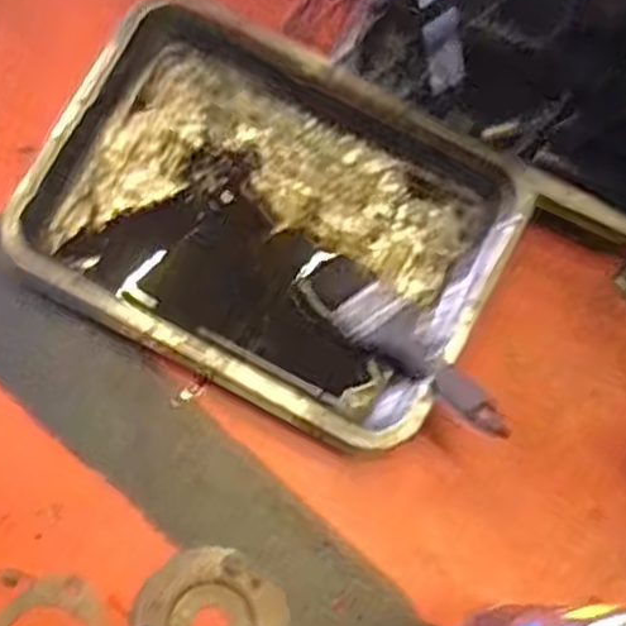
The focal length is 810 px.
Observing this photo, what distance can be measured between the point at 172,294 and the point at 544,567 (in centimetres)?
34.4

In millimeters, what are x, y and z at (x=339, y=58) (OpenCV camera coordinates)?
(16, -195, 664)

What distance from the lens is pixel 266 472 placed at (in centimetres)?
60.0

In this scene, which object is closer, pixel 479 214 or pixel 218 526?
pixel 218 526

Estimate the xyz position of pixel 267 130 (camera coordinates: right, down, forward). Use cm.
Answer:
(-4.1, -14.9, 69.3)

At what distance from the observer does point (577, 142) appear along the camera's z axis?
691 millimetres

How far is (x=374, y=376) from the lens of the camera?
63.9 cm

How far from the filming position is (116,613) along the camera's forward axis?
0.548 m

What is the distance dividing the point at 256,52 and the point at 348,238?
16.4 cm

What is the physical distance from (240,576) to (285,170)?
325 mm

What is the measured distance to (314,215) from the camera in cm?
66.6

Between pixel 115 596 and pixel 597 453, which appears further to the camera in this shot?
pixel 597 453

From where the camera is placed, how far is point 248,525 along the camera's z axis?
59.5cm

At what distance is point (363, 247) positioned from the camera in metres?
0.668

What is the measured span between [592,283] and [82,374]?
1.346ft

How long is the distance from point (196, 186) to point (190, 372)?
170 millimetres

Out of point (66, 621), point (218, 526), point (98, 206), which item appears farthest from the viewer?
point (98, 206)

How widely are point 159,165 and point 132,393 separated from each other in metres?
0.199

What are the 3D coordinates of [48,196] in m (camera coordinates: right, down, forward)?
(-0.214, -0.093, 0.640)

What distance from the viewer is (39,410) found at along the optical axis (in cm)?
60.6

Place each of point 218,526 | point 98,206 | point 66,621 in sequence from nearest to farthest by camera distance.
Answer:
point 66,621 < point 218,526 < point 98,206

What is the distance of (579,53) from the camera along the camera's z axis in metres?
0.683
